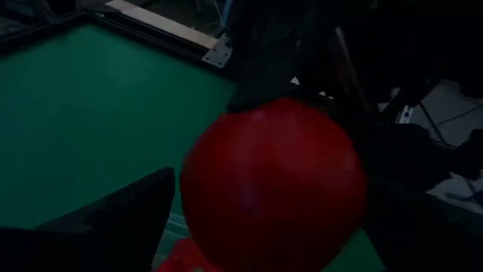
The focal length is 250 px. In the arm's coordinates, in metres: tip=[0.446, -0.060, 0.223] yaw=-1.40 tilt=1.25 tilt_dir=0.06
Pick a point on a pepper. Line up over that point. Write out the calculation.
Pepper: pixel (275, 185)
Going straight down, the gripper lands at: (265, 181)
Gap right in the picture ~ -0.007 m (as if seen from straight overhead; perspective puts the point's pixel right of the landing spot)
Gap up in the picture ~ -0.021 m
Picture right, in the arm's axes = (cos(yaw), sin(yaw)) = (cos(-1.40), sin(-1.40)) = (0.170, -0.985)
Picture up, in the arm's axes = (-sin(yaw), cos(yaw)) = (0.985, 0.170)
Move = gap right * picture right + gap up * picture up = -0.007 * (0.170, -0.985) + (-0.021) * (0.985, 0.170) = (-0.022, 0.003) m
New position = tip + move = (0.446, -0.060) + (-0.022, 0.003) = (0.424, -0.057) m
Length of the move = sqrt((-0.022)**2 + 0.003**2) = 0.022 m
Lined up to begin with (within 0.02 m)? 0.022 >= 0.02, so no
